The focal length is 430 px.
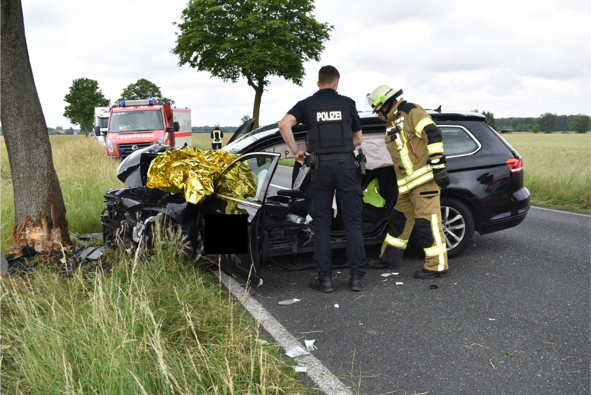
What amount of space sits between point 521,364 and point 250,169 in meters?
2.83

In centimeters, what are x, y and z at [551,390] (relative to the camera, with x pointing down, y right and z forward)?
(114, 152, 253)

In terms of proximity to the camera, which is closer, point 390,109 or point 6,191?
point 390,109

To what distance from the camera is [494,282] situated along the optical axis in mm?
4289

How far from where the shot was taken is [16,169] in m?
4.45

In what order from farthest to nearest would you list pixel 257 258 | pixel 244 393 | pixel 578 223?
pixel 578 223
pixel 257 258
pixel 244 393

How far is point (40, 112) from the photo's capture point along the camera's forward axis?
456cm

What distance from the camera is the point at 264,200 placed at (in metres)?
3.76

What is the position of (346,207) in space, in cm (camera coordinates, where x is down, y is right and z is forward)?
(9, 50, 415)

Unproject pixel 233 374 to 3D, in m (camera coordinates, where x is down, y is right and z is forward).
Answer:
(0.99, -0.34, 2.38)

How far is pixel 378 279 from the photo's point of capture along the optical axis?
14.6ft

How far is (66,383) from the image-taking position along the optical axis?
204cm

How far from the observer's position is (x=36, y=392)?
2.24m

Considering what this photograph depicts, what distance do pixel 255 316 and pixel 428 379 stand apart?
1466 millimetres

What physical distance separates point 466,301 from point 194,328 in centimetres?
241

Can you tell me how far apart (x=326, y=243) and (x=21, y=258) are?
3.12 meters

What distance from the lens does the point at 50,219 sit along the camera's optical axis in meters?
4.63

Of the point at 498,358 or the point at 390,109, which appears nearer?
the point at 498,358

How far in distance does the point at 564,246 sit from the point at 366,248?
2550 millimetres

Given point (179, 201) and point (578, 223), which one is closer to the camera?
point (179, 201)

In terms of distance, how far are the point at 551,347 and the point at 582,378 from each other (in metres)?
0.39

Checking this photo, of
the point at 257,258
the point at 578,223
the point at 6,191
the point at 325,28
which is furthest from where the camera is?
the point at 325,28

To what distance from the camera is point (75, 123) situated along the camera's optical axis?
79062 mm
